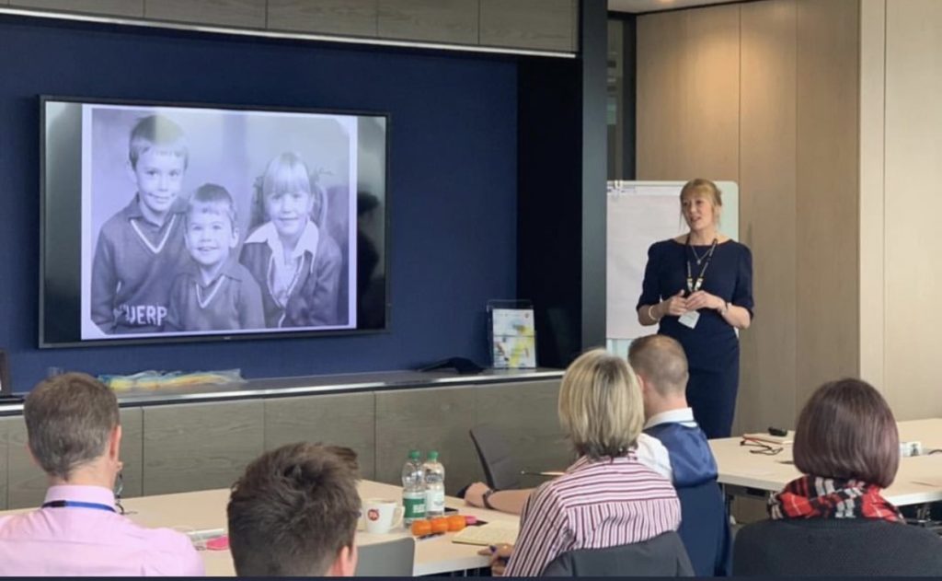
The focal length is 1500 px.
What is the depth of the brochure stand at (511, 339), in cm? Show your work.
Edge pixels: (510, 300), (514, 369)
Real size ≈ 37.5 cm
Size in the image = √((514 − 510)² + (369 − 300)²) = 69 px
Distance = focal length × real size ÷ size in the image = 1500 × 37.5 ÷ 69 = 815.2 cm
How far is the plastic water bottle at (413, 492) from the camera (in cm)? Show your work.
Edge pixels: (412, 451), (414, 520)
Real size ≈ 20.4 cm
Size in the image = √((414 − 412)² + (520 − 451)²) = 69 px
Distance = focal length × real size ÷ size in the image = 1500 × 20.4 ÷ 69 = 443.5 cm
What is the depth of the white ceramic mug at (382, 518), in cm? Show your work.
Edge pixels: (361, 517), (403, 517)
Real size ≈ 11.7 cm
Size in the image = 403 − 361 = 42 px
Distance = focal length × real size ÷ size in the image = 1500 × 11.7 ÷ 42 = 417.9 cm
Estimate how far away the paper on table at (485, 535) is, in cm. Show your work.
Edge pixels: (452, 536), (517, 532)
Real size ≈ 17.8 cm
Size in the image = √((517 − 452)² + (536 − 532)²) = 65 px
Distance = focal length × real size ÷ size in the image = 1500 × 17.8 ÷ 65 = 410.8 cm
